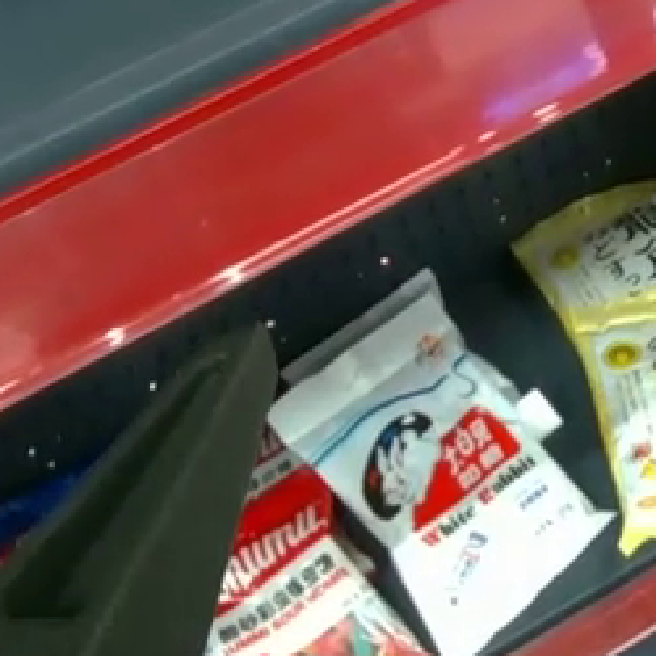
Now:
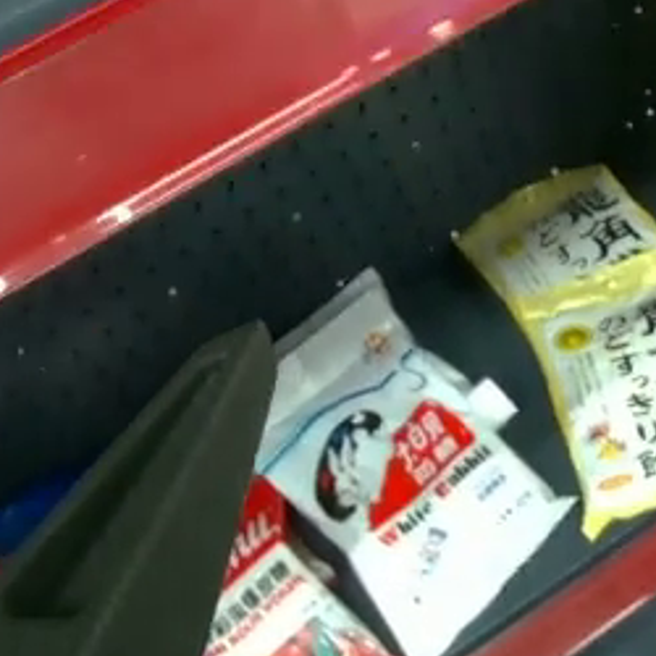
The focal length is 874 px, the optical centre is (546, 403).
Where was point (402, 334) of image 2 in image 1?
[455, 338]
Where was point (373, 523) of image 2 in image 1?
[417, 523]
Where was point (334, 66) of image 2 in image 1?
[442, 147]
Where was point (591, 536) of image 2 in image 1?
[627, 552]
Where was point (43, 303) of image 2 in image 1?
hidden
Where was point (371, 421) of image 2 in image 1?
[420, 422]
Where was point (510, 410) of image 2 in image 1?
[555, 422]
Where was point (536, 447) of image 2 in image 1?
[579, 460]
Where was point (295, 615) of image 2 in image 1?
[336, 606]
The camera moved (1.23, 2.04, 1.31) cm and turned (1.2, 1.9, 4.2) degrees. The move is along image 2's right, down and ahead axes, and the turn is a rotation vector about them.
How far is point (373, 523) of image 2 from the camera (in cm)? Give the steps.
In image 1: (417, 523)
Lens distortion: small
Without the rotation = (417, 523) rotated by (-1.2, -1.9, -4.2) degrees = (397, 553)
Disparity in y = 553 − 523 = 30 px
Pixels from centre = 553 − 403 = 150 px
Depth = (focal length × move down − pixels from centre × move ahead) ÷ disparity = (874 × 2.04 − 150 × 1.31) ÷ 30 = (1782.96 − 196.5) ÷ 30 = 1586.46 ÷ 30 = 52.9 cm
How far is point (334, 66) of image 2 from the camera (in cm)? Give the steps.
In image 1: (442, 147)
Lens distortion: small
Without the rotation = (442, 147) rotated by (-1.2, -1.9, -4.2) degrees = (395, 175)
Disparity in y = 175 − 66 = 109 px
Pixels from centre = 175 − 403 = -228 px
Depth = (focal length × move down − pixels from centre × move ahead) ÷ disparity = (874 × 2.04 − (-228) × 1.31) ÷ 109 = (1782.96 − (-298.68)) ÷ 109 = 2081.64 ÷ 109 = 19.1 cm
